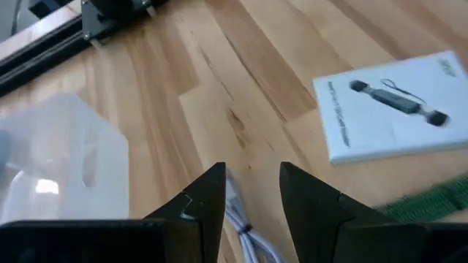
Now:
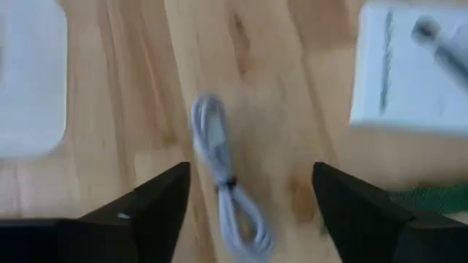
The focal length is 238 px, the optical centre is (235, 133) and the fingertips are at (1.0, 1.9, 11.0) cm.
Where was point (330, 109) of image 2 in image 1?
[312, 156]
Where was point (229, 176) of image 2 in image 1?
[245, 224]
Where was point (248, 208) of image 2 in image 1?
[263, 246]
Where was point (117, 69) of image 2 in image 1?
[159, 165]
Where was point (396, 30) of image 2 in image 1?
[338, 92]
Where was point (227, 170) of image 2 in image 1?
[242, 220]
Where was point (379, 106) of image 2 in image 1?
[344, 143]
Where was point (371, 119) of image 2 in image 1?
[343, 155]
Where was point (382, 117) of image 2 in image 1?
[350, 151]
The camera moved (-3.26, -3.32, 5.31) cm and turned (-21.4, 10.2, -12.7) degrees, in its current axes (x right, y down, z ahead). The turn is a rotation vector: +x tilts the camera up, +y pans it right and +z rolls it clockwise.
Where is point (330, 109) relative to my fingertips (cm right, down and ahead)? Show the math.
Match in image 1: (312, 156)
Lens distortion: small
Without the rotation = (312, 156) rotated by (21.4, -10.2, 12.7) degrees = (271, 78)
Parallax in x = 271 - 330 = -59 px
Pixels from centre = 271 - 235 = 36 px
Depth = (focal length * move right - pixels from centre * move ahead) / parallax = (238 * (-3.26) - 36 * 5.31) / (-59) = (-775.88 - 191.16) / (-59) = -967.04 / (-59) = 16.4 cm
Right of the camera = (x - centre x) * depth / focal length = (330 - 235) * 16.4 / 238 = 6.5 cm
Down from the camera = (y - centre y) * depth / focal length = (109 - 133) * 16.4 / 238 = -1.7 cm
Offset = (right, down, depth) - fingertips = (6.5, -1.7, 16.4) - (1.0, 1.9, 11.0) = (5.5, -3.6, 5.4) cm
Is that point where the fingertips would close? no
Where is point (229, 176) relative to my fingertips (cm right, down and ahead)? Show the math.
Match in image 1: (245, 224)
Lens distortion: small
Without the rotation = (245, 224) rotated by (21.4, -10.2, 12.7) degrees = (193, 127)
Parallax in y = 127 - 176 = -49 px
Pixels from centre = 127 - 133 = -6 px
Depth = (focal length * move down - pixels from centre * move ahead) / parallax = (238 * (-3.32) - (-6) * 5.31) / (-49) = (-790.16 - (-31.86)) / (-49) = -758.3 / (-49) = 15.5 cm
Right of the camera = (x - centre x) * depth / focal length = (229 - 235) * 15.5 / 238 = -0.4 cm
Down from the camera = (y - centre y) * depth / focal length = (176 - 133) * 15.5 / 238 = 2.8 cm
Offset = (right, down, depth) - fingertips = (-0.4, 2.8, 15.5) - (1.0, 1.9, 11.0) = (-1.4, 0.9, 4.5) cm
Is that point where the fingertips would close? no
